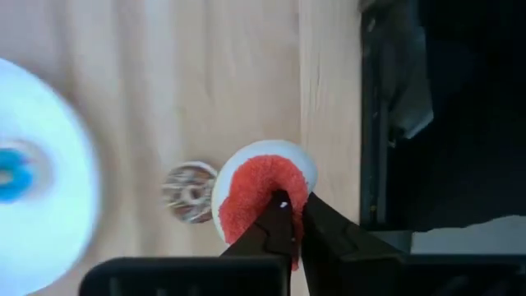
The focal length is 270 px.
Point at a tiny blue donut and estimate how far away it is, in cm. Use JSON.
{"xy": [15, 173], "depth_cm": 21.1}
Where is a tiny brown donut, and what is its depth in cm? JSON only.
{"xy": [191, 179], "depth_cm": 19.7}
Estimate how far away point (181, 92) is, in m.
0.20
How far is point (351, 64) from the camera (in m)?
0.18
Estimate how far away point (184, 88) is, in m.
0.20
